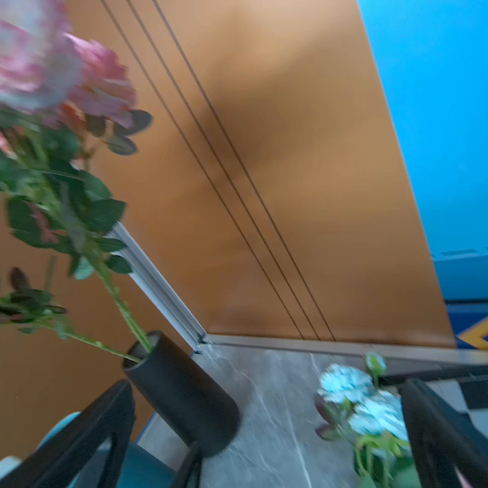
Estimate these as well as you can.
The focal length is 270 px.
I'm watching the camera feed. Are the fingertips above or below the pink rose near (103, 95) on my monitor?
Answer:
Below.
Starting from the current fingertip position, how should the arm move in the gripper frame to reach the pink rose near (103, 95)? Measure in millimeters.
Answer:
Left by 136 millimetres, up by 85 millimetres and forward by 185 millimetres.
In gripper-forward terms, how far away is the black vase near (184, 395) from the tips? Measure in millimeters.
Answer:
207 millimetres.
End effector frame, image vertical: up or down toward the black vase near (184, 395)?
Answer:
Down.
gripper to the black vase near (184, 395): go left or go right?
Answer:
Left.
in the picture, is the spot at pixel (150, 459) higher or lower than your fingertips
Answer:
Lower.
